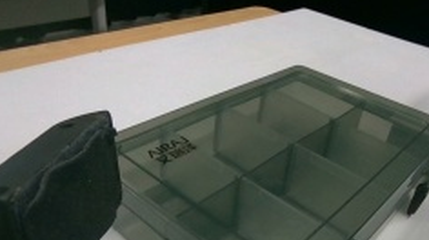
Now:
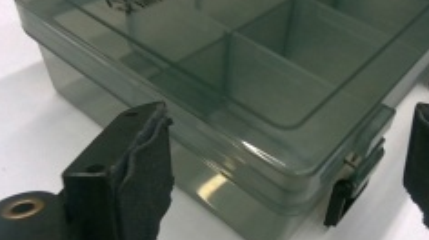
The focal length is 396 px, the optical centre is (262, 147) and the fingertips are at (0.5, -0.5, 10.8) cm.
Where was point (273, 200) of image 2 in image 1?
out of view
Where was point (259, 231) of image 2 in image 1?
out of view
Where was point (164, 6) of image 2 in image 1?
[191, 156]
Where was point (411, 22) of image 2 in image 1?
[384, 167]
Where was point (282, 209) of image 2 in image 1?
out of view
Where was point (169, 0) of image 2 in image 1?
[195, 152]
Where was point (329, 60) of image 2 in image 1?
[316, 201]
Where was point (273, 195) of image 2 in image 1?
out of view
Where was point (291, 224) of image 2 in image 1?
out of view
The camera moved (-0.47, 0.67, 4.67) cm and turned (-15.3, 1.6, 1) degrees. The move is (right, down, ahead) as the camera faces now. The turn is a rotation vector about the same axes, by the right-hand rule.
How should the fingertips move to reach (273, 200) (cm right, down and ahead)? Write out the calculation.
In image 1: out of view, so can't triangulate
Estimated depth ≈ 10.9 cm
Right of the camera = (x - centre x) × depth / focal length = (273 - 262) × 10.9 / 396 = 0.3 cm
Down from the camera = (y - centre y) × depth / focal length = (200 - 147) × 10.9 / 396 = 1.5 cm
From the fingertips = (right, down, depth) - fingertips = (0.3, 1.5, 10.9) - (0.5, -0.5, 10.8) = (-0.2, 2.0, 0.1) cm
Would the fingertips close on that exact spot? no
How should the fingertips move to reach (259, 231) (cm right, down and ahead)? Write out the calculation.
In image 1: out of view, so can't triangulate
Estimated depth ≈ 13.5 cm
Right of the camera = (x - centre x) × depth / focal length = (259 - 262) × 13.5 / 396 = -0.1 cm
Down from the camera = (y - centre y) × depth / focal length = (231 - 147) × 13.5 / 396 = 2.9 cm
From the fingertips = (right, down, depth) - fingertips = (-0.1, 2.9, 13.5) - (0.5, -0.5, 10.8) = (-0.6, 3.4, 2.7) cm
Would the fingertips close on that exact spot? no
